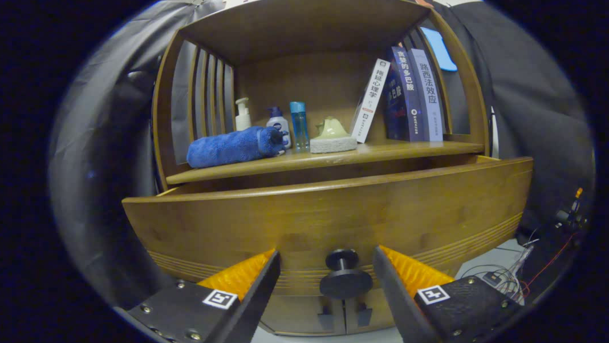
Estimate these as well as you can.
What distance is the countertop at (402,152) from the camera at, in millimetres? Answer: 220 mm.
What distance is pixel (366,69) from the camera at, in millimetres? Answer: 523 mm.
What distance is the single round black drawer knob at (345,276) from the camera at, in millimetres? Answer: 112 mm.
What distance is pixel (194,149) from the camera at, in millimetres? Answer: 298 mm.
What distance is pixel (336,97) from the camera at, in millimetres? Answer: 554 mm.
